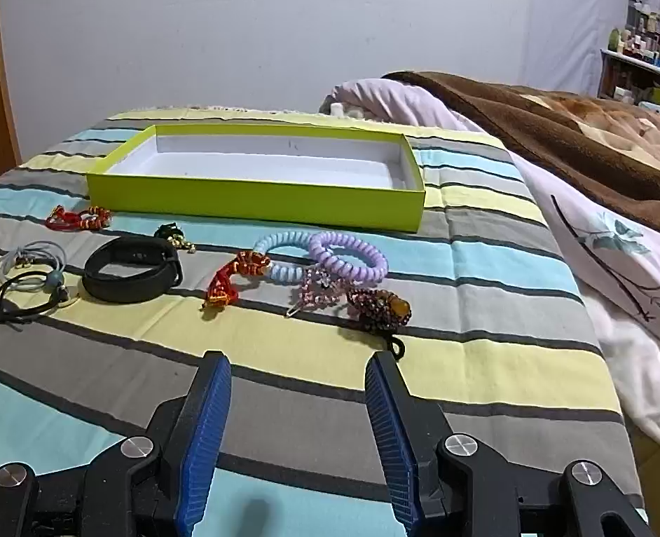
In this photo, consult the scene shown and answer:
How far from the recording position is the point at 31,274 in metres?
0.24

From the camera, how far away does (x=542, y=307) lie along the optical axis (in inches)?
10.15

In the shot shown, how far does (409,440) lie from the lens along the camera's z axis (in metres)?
0.08

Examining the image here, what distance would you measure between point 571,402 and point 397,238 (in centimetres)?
17.6

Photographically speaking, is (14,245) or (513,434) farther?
(14,245)

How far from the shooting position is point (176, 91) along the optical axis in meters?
1.29

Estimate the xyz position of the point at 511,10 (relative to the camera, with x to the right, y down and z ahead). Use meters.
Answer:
(0.826, -1.118, 1.530)

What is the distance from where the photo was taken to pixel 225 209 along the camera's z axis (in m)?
0.33

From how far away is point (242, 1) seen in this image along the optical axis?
1.20 metres

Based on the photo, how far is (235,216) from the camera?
32.7 cm

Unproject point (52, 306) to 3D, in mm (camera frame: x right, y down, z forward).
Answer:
(-170, 24, 227)

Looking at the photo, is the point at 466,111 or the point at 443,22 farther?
the point at 443,22

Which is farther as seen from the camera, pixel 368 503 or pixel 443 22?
pixel 443 22

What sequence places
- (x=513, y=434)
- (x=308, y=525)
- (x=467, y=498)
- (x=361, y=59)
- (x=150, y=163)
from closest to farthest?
1. (x=467, y=498)
2. (x=308, y=525)
3. (x=513, y=434)
4. (x=150, y=163)
5. (x=361, y=59)

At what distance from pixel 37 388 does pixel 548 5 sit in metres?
2.26

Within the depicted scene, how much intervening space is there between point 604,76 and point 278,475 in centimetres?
261.6

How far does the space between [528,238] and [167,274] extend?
0.894ft

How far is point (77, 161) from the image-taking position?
42.5 centimetres

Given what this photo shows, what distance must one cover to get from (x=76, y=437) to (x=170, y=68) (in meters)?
1.37

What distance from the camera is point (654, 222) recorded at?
0.49 m

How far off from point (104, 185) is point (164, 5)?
1.15m

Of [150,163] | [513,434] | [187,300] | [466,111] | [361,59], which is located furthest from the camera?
[361,59]

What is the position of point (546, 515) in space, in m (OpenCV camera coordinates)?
(0.043, 0.048, 0.066)
